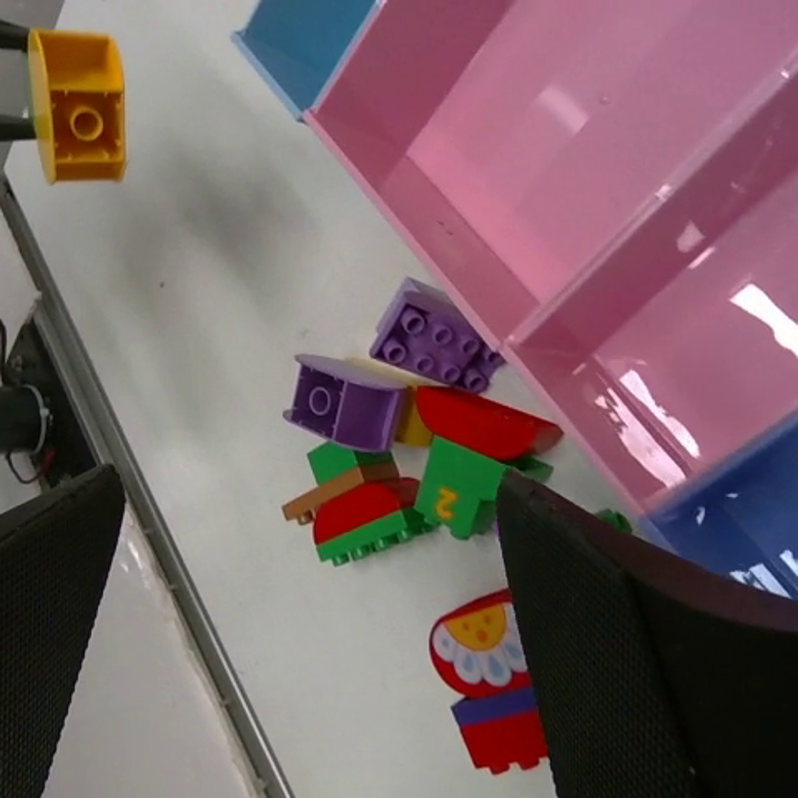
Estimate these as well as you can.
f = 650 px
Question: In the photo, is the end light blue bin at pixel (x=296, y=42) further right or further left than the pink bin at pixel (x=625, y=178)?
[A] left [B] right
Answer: A

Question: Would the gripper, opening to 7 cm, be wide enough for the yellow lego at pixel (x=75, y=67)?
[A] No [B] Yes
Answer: B

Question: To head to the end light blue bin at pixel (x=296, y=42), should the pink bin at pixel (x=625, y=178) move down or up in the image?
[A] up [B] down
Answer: A

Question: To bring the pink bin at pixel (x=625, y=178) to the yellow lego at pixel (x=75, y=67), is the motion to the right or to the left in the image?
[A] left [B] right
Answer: A

